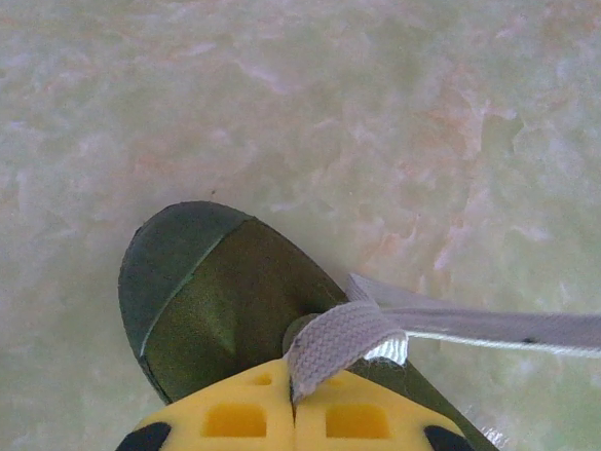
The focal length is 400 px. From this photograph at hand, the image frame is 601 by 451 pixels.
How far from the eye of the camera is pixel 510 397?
0.240 meters

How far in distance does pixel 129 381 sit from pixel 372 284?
148 mm

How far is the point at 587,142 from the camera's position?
0.310m

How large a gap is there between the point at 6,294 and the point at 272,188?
0.533ft

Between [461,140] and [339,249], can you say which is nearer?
[339,249]

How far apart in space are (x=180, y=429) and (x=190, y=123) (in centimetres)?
23.3

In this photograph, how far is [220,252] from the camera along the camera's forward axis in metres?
0.201

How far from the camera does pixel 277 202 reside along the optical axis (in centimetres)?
25.7

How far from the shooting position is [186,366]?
18.7cm

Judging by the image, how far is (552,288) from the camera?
0.267m

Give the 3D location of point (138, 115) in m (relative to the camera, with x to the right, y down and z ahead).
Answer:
(-0.106, -0.072, 0.261)

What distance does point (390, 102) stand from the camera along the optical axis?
29.4 cm

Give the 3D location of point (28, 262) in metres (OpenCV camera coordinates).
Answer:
(-0.154, 0.021, 0.223)

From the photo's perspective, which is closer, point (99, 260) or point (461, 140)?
point (99, 260)

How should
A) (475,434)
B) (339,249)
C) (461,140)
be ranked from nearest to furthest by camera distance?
(475,434), (339,249), (461,140)

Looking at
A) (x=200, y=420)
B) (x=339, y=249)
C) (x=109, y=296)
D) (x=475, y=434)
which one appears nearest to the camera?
(x=200, y=420)

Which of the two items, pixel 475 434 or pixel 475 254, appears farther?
pixel 475 254

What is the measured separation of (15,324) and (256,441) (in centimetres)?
21.1

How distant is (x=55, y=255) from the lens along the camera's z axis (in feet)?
0.742

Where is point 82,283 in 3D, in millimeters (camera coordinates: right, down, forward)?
(-123, 33, 224)

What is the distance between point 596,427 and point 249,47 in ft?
1.090

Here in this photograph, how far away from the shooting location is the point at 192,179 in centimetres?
25.3

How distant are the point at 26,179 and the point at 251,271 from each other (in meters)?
0.154
